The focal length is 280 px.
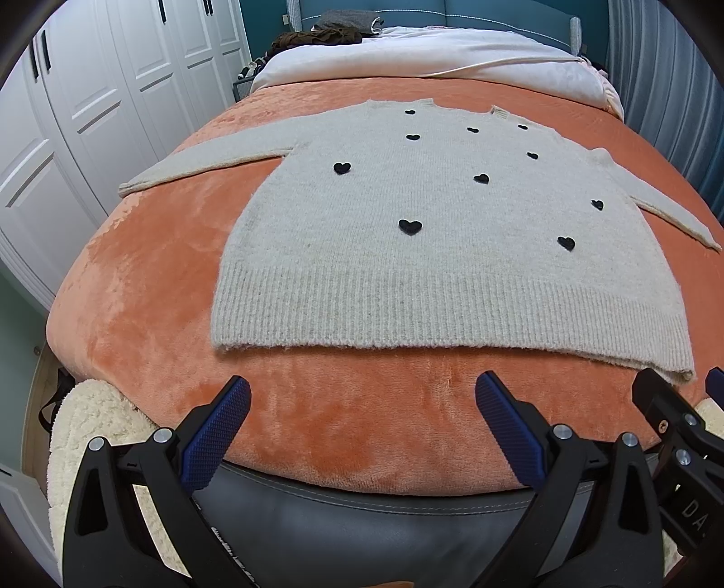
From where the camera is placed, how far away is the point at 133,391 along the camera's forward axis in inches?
6.55

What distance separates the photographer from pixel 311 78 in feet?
2.51

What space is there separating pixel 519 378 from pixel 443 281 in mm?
90

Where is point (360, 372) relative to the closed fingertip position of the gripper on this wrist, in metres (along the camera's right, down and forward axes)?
(0.001, 0.014, 0.044)

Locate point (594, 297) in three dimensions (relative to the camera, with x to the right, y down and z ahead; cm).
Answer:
(20.0, 0.1, 17.6)

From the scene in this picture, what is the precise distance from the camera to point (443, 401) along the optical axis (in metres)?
0.16

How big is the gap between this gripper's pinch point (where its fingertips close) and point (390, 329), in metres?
0.06

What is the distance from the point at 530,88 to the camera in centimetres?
72.7

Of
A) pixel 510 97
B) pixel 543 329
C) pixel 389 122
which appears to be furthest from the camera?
pixel 510 97

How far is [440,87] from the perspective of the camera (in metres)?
0.61

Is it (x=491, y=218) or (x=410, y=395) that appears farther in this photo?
(x=491, y=218)

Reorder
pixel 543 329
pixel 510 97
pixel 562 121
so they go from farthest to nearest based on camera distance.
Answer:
pixel 510 97 → pixel 562 121 → pixel 543 329

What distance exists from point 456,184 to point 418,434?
0.824ft

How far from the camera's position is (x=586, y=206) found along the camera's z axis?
0.25m

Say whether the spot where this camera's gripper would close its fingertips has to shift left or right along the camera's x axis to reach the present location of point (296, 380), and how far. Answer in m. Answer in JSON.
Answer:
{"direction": "left", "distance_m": 0.041}

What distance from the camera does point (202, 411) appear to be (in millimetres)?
79

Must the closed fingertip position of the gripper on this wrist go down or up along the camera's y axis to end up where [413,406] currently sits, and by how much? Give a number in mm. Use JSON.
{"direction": "down", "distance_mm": 33}

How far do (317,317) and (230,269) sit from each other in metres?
0.09

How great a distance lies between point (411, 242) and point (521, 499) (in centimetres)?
21.1

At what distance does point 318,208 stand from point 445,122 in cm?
31.5

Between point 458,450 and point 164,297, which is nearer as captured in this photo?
point 458,450

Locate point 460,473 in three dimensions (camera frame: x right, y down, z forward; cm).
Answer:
(5.9, 10.4, 13.1)

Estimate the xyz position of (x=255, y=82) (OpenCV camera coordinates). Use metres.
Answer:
(-0.405, -0.827, 0.795)

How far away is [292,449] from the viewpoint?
148 millimetres

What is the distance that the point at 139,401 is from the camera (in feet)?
0.53

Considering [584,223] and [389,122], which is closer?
[584,223]

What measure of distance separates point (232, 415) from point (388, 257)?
16.3 centimetres
